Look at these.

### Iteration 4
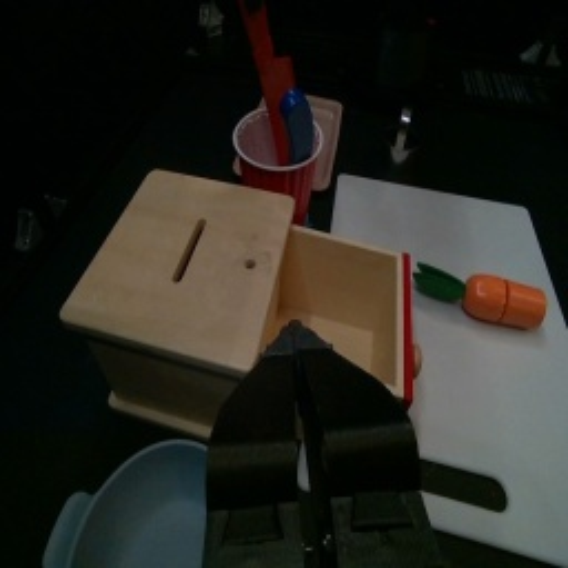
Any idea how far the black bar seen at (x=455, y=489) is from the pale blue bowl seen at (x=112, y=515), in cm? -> 27.3 centimeters.
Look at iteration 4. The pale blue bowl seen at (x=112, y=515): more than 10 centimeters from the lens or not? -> Yes.

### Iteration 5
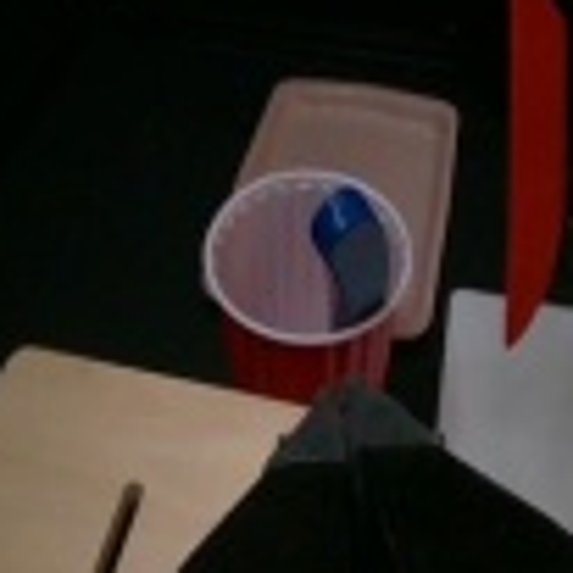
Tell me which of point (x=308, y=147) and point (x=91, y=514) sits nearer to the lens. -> Point (x=91, y=514).
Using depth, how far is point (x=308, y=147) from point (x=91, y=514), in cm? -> 36.7 centimeters.
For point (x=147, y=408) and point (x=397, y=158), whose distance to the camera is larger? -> Point (x=397, y=158).
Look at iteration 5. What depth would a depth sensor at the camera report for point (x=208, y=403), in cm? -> 35.0 centimeters.
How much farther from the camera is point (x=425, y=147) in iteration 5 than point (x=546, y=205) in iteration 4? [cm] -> 14.9 centimeters.
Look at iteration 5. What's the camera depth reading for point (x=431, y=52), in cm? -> 72.1 centimeters.
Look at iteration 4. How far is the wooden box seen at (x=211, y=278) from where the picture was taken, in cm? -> 26.8 centimeters.
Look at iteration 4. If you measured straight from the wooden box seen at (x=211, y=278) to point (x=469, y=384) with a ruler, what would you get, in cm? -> 26.2 centimeters.
